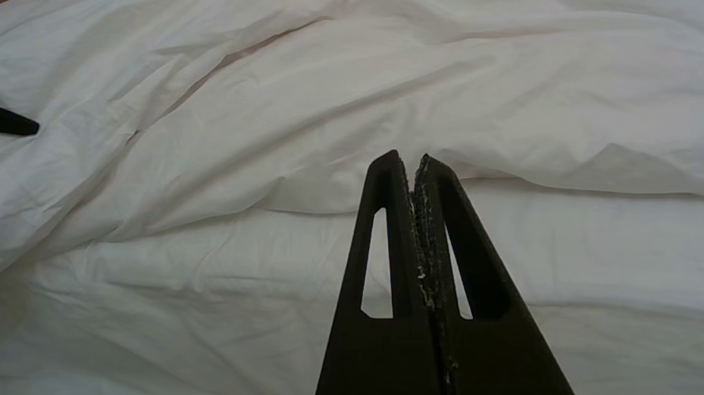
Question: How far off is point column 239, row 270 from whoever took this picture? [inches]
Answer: 15.2

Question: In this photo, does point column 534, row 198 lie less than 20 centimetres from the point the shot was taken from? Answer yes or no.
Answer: no

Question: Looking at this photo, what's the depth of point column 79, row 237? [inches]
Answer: 16.1

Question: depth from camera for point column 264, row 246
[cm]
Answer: 38.7

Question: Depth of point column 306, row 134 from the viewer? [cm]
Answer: 41.0

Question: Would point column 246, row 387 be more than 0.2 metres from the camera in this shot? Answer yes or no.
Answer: yes

